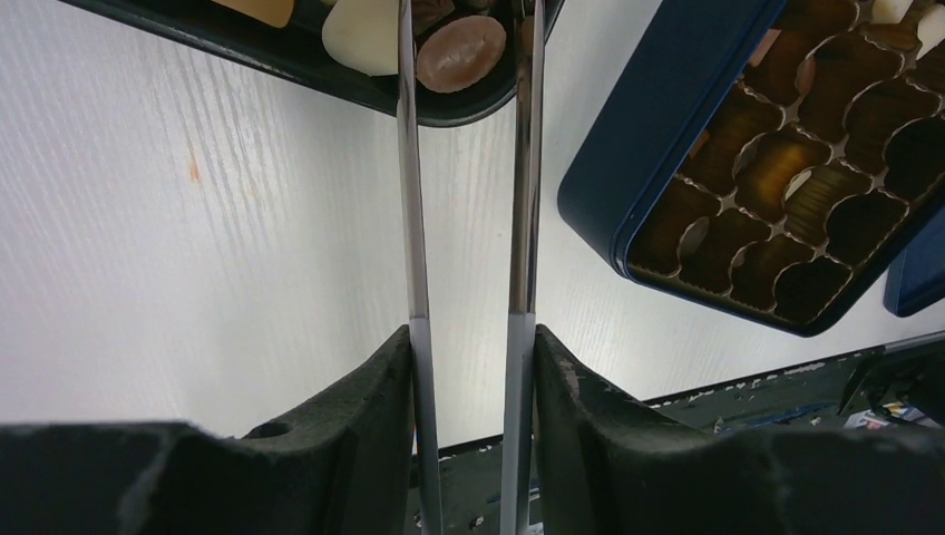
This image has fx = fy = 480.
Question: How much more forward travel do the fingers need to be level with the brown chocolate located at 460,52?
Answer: 9.5 cm.

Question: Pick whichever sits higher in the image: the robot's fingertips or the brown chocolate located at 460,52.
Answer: The brown chocolate located at 460,52.

